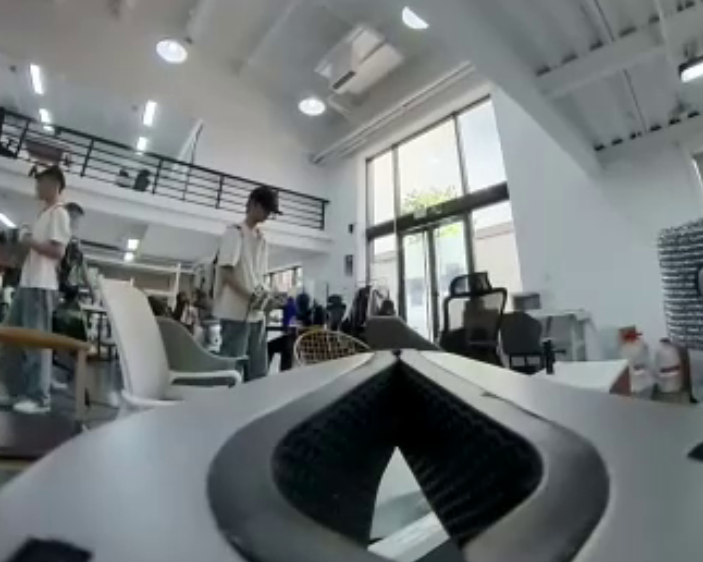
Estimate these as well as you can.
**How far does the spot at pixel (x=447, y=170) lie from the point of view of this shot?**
The spot at pixel (x=447, y=170) sits about 5.15 meters away.

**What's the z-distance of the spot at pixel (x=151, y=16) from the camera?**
4.35 meters, roughly.

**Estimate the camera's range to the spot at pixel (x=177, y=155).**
The depth is 5.62 meters.

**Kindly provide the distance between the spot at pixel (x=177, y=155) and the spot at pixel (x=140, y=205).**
Roughly 1.35 meters in a straight line.

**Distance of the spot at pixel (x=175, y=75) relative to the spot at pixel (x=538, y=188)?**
That's roughly 6.38 meters.

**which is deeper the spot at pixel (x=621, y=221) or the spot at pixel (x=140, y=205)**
I'd go with the spot at pixel (x=140, y=205).

